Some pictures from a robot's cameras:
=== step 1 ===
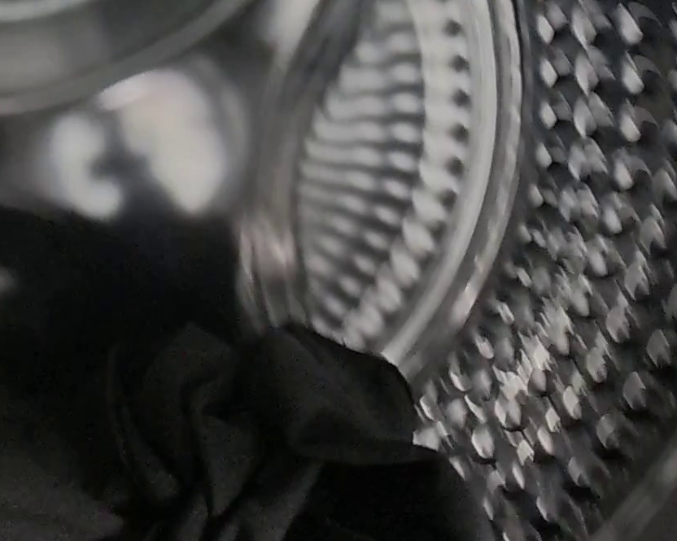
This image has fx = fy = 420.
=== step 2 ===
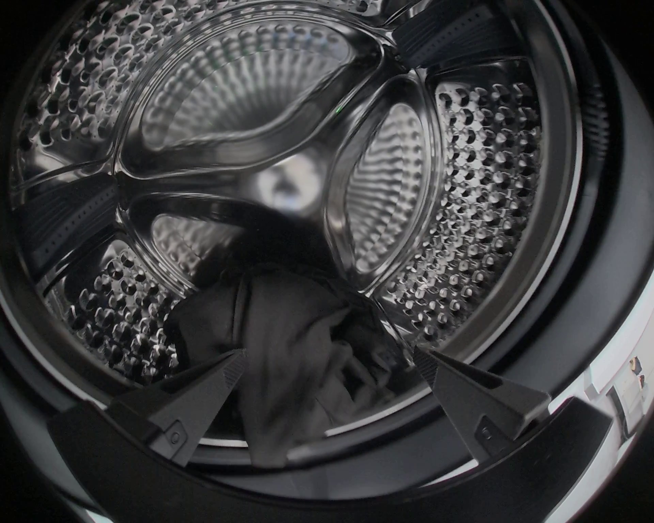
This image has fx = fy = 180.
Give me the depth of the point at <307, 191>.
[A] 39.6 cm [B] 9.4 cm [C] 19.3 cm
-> [C] 19.3 cm
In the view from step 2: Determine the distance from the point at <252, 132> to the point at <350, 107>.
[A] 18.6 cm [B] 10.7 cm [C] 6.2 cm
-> [B] 10.7 cm
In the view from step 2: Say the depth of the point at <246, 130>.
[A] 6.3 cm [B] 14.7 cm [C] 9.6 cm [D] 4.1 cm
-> [B] 14.7 cm
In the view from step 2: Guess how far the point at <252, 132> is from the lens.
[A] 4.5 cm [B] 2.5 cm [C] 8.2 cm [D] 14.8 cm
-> [D] 14.8 cm
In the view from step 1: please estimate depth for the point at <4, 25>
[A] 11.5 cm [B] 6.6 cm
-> [A] 11.5 cm
